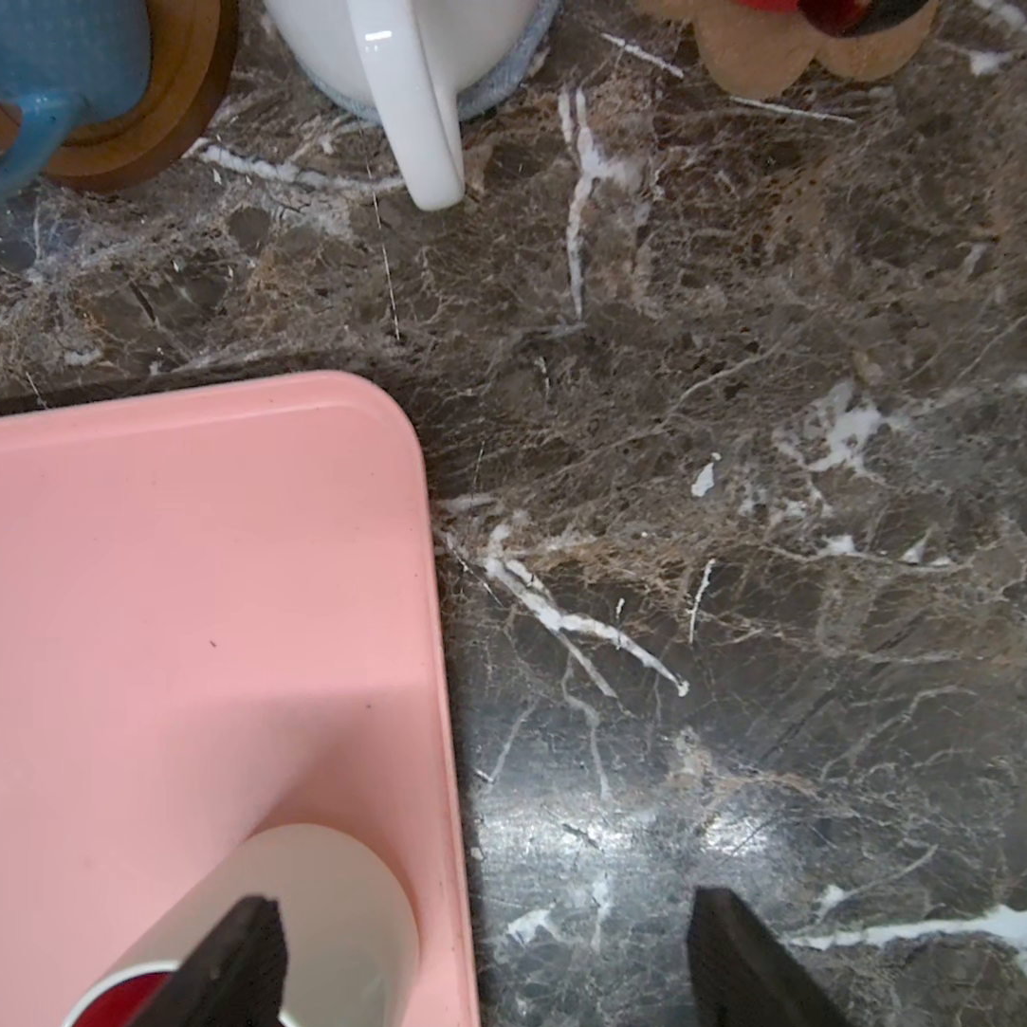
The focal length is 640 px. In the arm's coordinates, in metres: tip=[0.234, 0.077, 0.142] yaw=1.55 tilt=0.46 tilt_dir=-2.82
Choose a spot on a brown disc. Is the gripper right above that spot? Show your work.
Brown disc: pixel (119, 152)
Spot straight below the gripper: (542, 701)
Offset right in the picture ≈ -0.152 m
Offset up in the picture ≈ 0.184 m
Picture right, in the arm's axes = (cos(yaw), sin(yaw)) = (cos(1.55), sin(1.55)) = (0.021, 1.000)
Picture up, in the arm's axes = (-sin(yaw), cos(yaw)) = (-1.000, 0.021)
Move = offset right · picture right + offset up · picture up = -0.152 · (0.021, 1.000) + 0.184 · (-1.000, 0.021) = (-0.187, -0.148) m
New position = tip + move = (0.234, 0.077) + (-0.187, -0.148) = (0.047, -0.071) m
Distance to move = √((-0.187)² + (-0.148)²) = 0.238 m
Lined up (within 0.02 m)? 0.238 ≥ 0.02, so no
